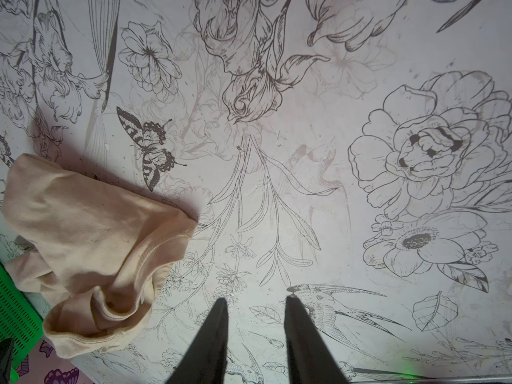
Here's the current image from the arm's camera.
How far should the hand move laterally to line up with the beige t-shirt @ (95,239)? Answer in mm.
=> 184 mm left
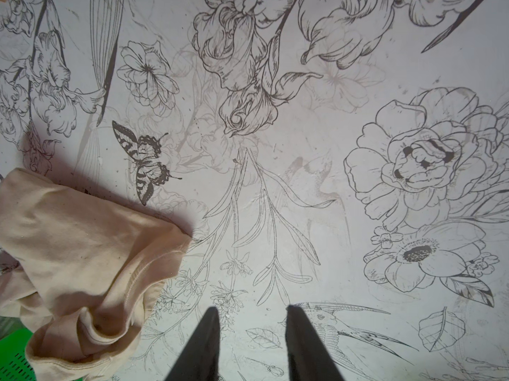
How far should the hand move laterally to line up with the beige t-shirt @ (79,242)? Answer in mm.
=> 189 mm left
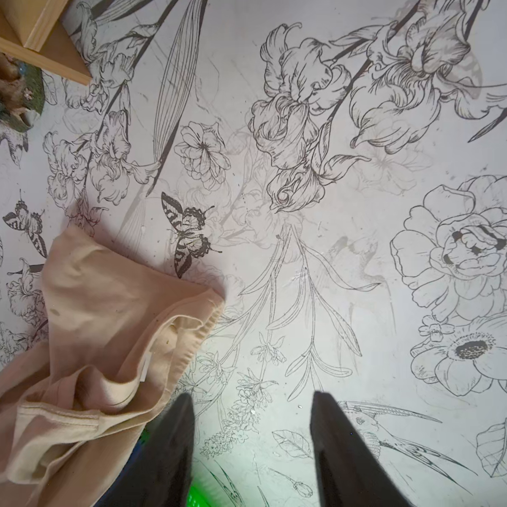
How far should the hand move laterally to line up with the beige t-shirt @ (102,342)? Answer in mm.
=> 165 mm left
